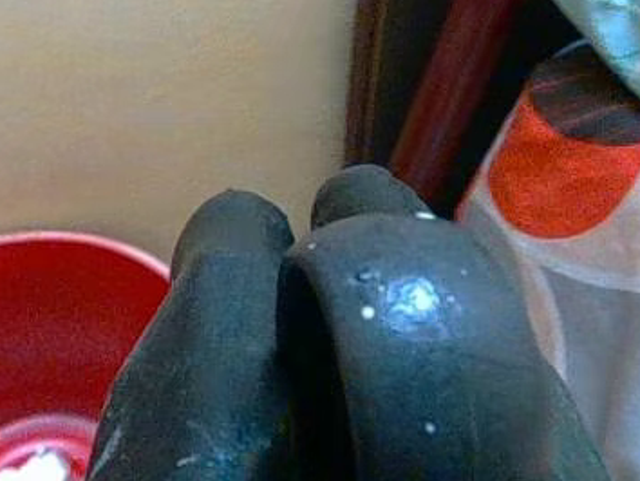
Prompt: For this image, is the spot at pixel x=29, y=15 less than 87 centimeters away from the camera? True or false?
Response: true

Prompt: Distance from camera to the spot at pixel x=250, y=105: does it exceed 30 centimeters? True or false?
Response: true

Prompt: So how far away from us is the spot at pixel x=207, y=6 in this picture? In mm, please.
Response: 530 millimeters

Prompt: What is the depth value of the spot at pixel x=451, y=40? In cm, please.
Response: 50 centimeters

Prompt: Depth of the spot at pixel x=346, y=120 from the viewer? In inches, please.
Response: 25 inches

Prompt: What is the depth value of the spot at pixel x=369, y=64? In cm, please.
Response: 57 centimeters

